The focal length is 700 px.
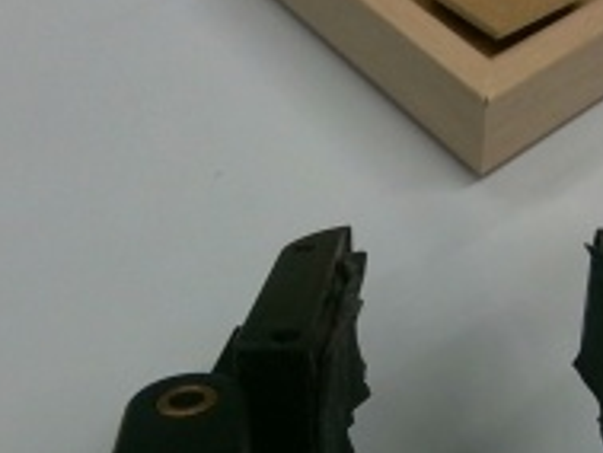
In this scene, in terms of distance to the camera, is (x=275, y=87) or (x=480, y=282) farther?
(x=275, y=87)

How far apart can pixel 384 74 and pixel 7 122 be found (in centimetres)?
10.5

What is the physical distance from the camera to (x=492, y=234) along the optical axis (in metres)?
0.157

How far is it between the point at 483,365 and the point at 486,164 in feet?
0.167

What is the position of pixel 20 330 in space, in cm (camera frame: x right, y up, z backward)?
(-6.1, -2.3, -16.4)

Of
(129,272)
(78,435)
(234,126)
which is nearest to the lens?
(78,435)

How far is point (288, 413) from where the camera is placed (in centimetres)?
7.4

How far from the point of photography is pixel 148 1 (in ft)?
0.755

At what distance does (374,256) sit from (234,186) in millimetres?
42

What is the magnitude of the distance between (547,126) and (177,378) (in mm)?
123

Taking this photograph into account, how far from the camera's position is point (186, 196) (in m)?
0.179

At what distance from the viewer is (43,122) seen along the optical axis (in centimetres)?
20.4

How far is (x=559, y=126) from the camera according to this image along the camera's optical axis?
6.79 inches

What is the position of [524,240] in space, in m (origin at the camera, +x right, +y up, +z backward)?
(0.052, -0.003, -0.154)

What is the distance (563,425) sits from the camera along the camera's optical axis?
0.127 meters

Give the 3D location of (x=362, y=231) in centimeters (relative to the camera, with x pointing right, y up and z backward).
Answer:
(1.5, -0.1, -16.4)

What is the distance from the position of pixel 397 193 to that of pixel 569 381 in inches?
2.42

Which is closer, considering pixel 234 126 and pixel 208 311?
pixel 208 311

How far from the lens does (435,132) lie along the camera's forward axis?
17.4 cm

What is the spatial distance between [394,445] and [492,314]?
0.116 feet

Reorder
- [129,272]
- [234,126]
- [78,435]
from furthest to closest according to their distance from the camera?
[234,126] > [129,272] > [78,435]

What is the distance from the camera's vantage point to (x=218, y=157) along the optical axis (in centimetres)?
18.5
